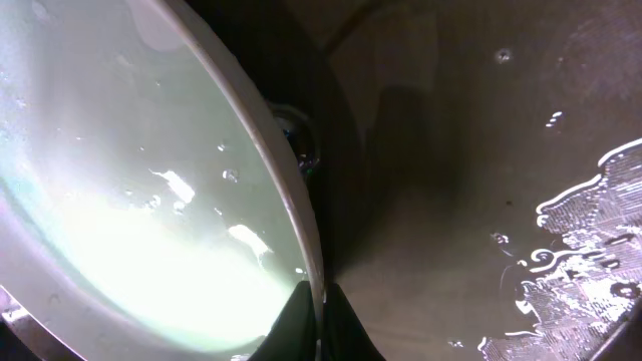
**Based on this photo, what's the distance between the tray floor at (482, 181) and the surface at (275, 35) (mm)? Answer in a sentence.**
They're about 60 mm apart.

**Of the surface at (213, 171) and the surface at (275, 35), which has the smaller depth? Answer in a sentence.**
The surface at (275, 35) is closest.

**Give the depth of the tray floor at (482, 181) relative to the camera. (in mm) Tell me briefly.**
Approximately 75 mm.

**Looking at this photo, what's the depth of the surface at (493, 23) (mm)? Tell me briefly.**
61 mm.

